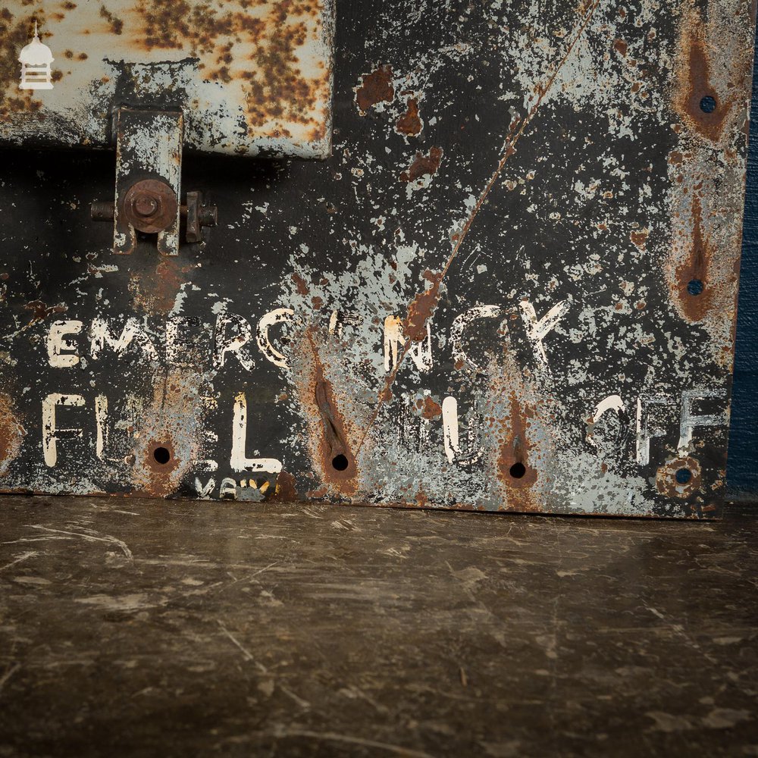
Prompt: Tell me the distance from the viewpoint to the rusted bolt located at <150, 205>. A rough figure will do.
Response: 458 millimetres

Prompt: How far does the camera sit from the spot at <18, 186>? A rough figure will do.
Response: 517 millimetres

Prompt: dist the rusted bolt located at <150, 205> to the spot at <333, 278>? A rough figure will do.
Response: 96 millimetres

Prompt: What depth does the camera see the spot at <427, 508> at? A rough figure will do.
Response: 522 millimetres

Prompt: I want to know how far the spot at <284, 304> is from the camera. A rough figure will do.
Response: 522 millimetres

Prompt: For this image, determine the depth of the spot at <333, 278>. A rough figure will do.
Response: 521 millimetres

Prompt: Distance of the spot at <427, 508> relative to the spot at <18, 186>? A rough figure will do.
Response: 229 millimetres

